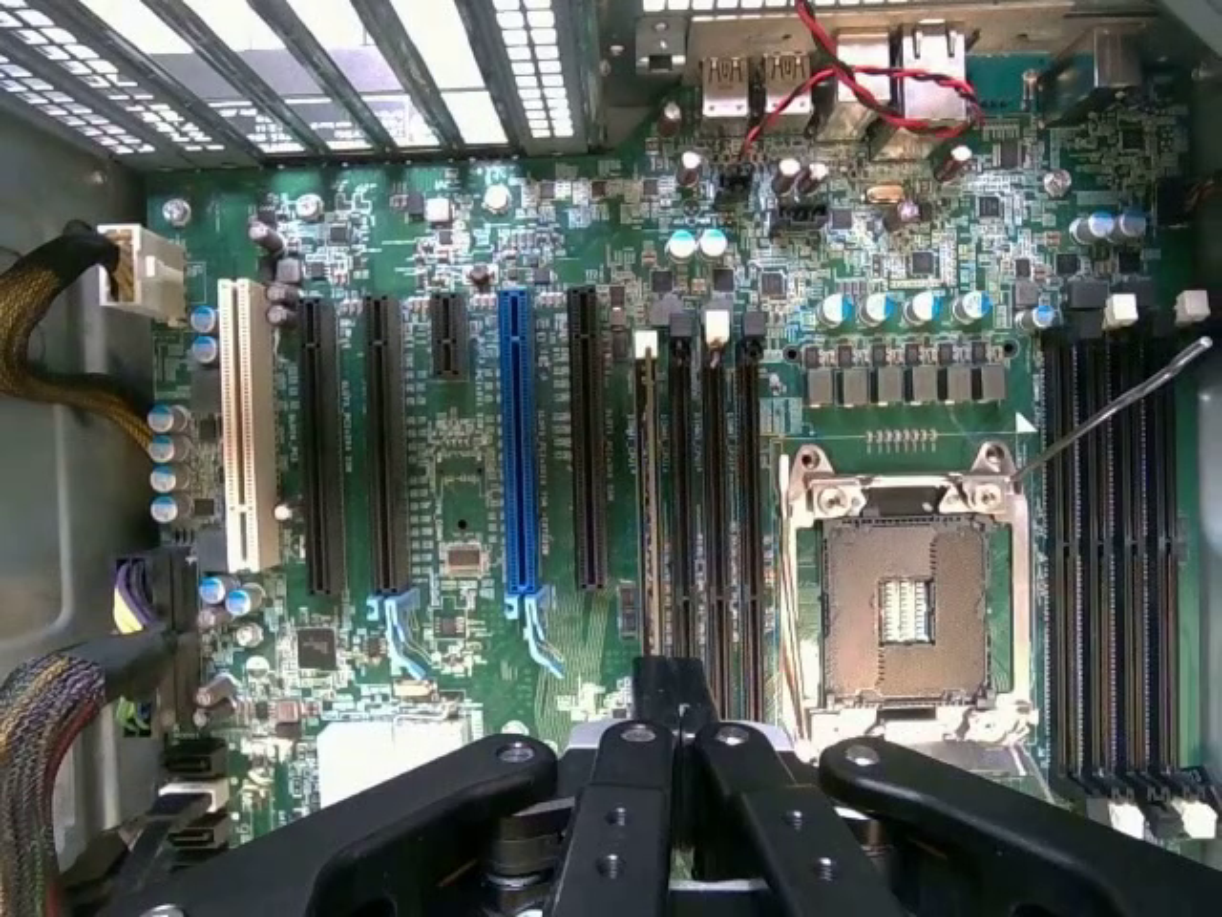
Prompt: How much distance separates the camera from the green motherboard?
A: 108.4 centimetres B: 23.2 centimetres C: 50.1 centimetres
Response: B

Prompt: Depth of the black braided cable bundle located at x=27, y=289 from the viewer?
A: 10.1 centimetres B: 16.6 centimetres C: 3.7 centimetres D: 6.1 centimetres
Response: B

